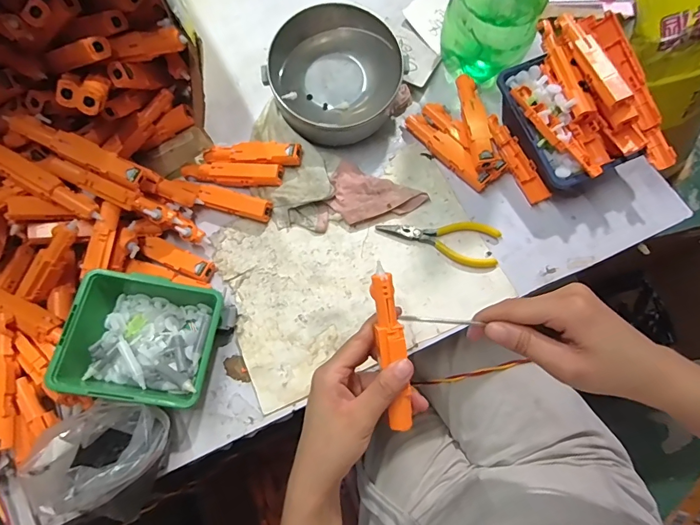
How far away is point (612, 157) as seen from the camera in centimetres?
41.3

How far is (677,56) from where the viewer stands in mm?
493

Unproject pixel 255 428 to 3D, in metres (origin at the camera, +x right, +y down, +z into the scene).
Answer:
(-0.089, 0.157, 0.386)

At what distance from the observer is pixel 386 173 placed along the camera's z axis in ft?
1.555

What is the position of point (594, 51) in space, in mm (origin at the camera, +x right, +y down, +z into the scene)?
(236, -205, 396)

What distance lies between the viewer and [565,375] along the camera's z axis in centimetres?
26.7

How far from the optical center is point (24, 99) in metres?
0.396

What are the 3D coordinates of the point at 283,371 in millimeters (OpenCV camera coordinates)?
(-65, 107, 402)

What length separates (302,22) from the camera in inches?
17.58

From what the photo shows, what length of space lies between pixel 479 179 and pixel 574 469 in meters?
0.322

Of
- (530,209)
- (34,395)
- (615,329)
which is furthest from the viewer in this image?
(530,209)

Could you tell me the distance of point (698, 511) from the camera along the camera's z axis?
82.6 centimetres

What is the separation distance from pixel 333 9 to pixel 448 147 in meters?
0.198

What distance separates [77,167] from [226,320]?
0.204 metres

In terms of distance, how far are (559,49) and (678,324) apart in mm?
867

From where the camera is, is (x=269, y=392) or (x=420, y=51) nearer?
(x=269, y=392)

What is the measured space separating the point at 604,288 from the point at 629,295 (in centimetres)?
5.9

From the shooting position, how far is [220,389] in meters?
0.401

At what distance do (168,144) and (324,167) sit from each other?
0.181m

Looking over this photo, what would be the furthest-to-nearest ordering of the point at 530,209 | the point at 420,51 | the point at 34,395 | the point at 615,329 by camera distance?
the point at 420,51 → the point at 530,209 → the point at 34,395 → the point at 615,329

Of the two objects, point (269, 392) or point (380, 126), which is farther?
point (380, 126)

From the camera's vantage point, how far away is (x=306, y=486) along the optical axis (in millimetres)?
296

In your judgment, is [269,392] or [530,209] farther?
[530,209]
